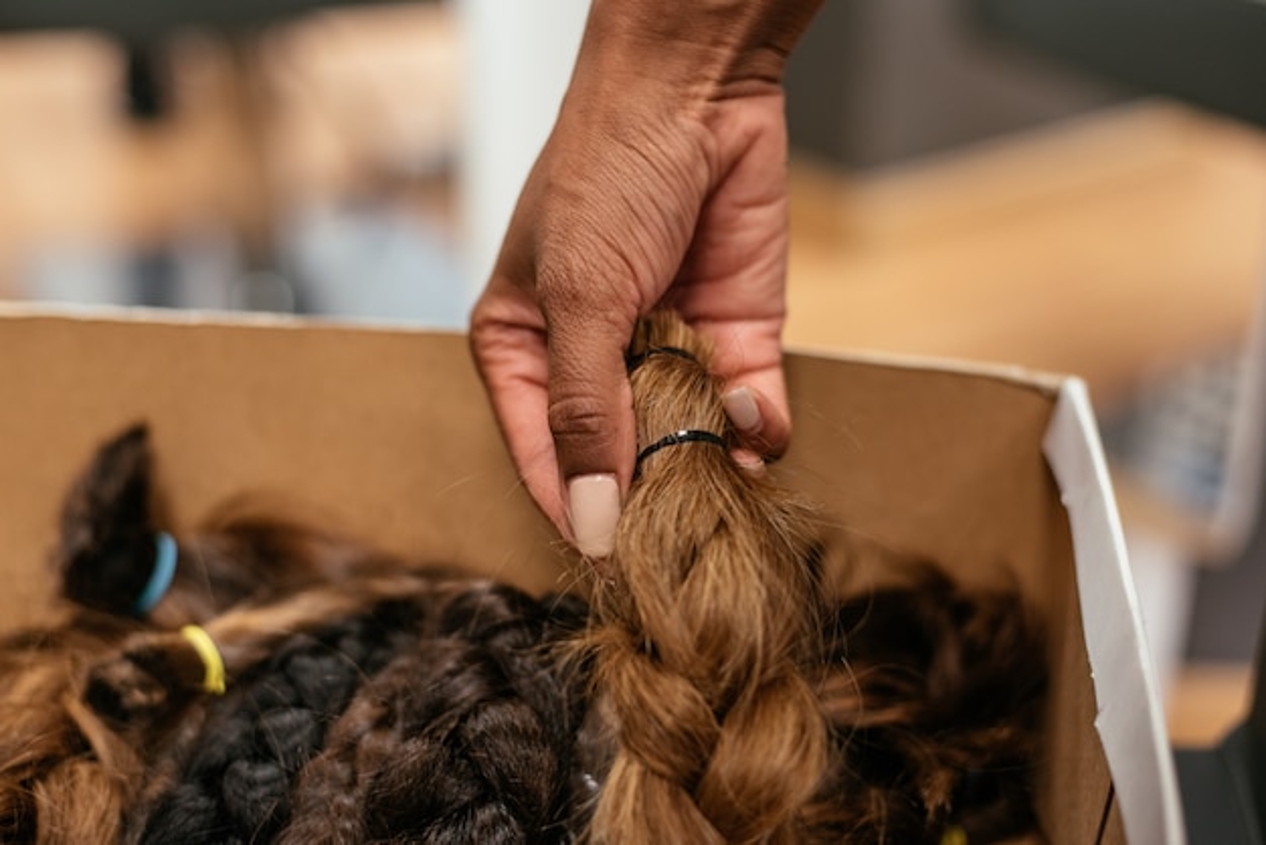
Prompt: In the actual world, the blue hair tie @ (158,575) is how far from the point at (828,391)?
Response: Looks like 19.1 cm.

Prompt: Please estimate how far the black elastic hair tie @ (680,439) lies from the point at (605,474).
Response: Close to 2.1 cm.

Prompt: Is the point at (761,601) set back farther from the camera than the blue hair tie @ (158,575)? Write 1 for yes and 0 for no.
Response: 0

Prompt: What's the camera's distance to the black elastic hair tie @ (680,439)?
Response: It's about 46.2 cm away.

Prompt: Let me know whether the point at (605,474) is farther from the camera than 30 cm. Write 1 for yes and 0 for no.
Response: 1

